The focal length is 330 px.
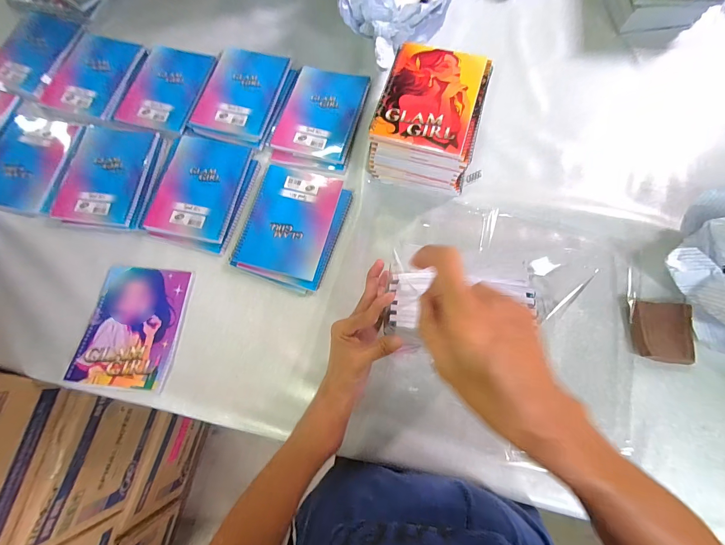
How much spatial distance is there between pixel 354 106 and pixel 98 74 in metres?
0.56

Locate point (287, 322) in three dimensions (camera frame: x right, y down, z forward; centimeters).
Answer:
(-12.6, 8.4, 55.4)

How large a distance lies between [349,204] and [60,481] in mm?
757

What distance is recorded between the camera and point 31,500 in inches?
22.90

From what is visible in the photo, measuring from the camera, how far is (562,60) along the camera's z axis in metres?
0.69

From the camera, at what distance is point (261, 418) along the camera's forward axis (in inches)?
20.16

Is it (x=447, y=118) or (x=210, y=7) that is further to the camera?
(x=210, y=7)

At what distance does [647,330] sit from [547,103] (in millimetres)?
464

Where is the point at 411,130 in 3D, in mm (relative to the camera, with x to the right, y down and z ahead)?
(77, -225, 523)

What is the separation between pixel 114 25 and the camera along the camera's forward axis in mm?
780

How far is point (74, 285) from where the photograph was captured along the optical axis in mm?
620

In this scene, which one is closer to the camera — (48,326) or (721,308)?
(721,308)

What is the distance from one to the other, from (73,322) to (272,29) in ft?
2.44

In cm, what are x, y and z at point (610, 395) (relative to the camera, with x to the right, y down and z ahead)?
(37.9, 18.8, 50.5)

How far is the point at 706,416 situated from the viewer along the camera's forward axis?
488 mm

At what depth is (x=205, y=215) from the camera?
0.61 metres

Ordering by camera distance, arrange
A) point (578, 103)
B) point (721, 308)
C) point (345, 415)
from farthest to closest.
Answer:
1. point (578, 103)
2. point (721, 308)
3. point (345, 415)

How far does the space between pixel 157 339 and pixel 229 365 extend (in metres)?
0.13

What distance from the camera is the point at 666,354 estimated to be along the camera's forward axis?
50.5cm

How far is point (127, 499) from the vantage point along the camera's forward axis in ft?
2.79

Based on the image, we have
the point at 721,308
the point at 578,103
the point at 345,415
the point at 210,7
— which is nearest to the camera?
the point at 345,415

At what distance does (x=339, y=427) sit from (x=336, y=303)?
22.0cm
